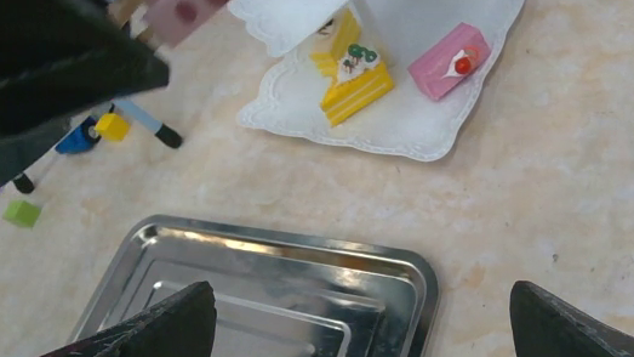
1. The pink pastry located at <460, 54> stays where it is. Does the green block located at <23, 211> need to be moved left or right to reach it?
[1] right
[2] left
[1]
2. If the robot picked up the pink pastry and carried it over to the green block located at <23, 211>, would it move up or down in the image?
[1] down
[2] up
[1]
3. To bring the green block located at <23, 211> to the steel tray located at <324, 301>, should the robot move it toward the left or the right side of the image?
[1] right
[2] left
[1]
4. To reach the green block located at <23, 211>, which is stationary, would the steel tray located at <324, 301> move closer to the camera or farther from the camera?
[1] closer
[2] farther
[2]
5. On screen, is the pink pastry positioned down or up compared with the steel tray located at <324, 301>?
[1] down
[2] up
[2]
